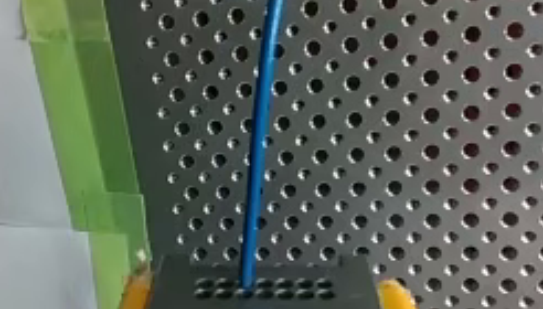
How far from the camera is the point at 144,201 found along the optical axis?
1.338 ft

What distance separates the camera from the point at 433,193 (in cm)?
37.1

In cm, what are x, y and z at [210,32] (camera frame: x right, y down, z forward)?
(-3.3, -6.7, 36.9)

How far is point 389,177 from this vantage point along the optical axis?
1.223ft

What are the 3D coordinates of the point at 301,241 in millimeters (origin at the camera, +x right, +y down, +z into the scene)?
(18, 52, 394)

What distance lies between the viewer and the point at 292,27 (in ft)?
1.190

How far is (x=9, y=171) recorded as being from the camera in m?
0.423

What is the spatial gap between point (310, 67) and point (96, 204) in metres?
0.161

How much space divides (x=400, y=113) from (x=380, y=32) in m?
0.044

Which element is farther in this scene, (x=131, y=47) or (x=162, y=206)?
(x=162, y=206)

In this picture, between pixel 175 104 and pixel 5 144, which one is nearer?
pixel 175 104

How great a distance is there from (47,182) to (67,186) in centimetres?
1.4

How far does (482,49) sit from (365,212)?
10.7 cm

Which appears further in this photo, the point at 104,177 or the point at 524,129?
the point at 104,177

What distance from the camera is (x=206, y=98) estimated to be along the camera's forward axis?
1.252ft

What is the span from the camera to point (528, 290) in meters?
0.375

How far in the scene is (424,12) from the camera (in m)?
0.345
